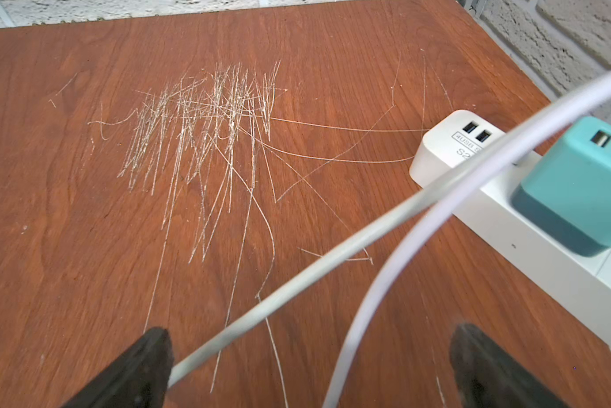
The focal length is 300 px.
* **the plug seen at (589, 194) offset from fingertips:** right 12.3 cm, up 2.1 cm, forward 5.4 cm
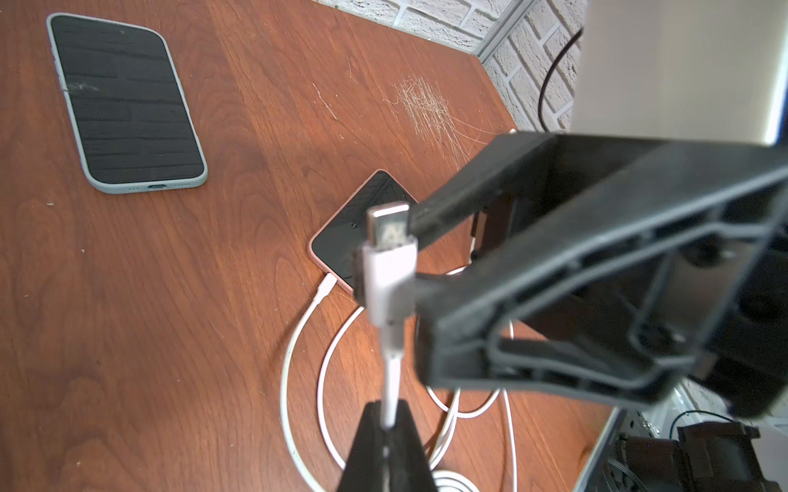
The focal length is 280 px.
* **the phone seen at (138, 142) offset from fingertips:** left 19.5 cm, up 6.2 cm, forward 16.4 cm
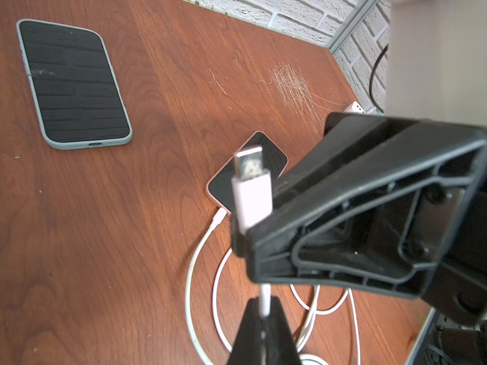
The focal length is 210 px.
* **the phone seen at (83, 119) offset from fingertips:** left 19.1 cm, up 4.9 cm, forward 15.9 cm
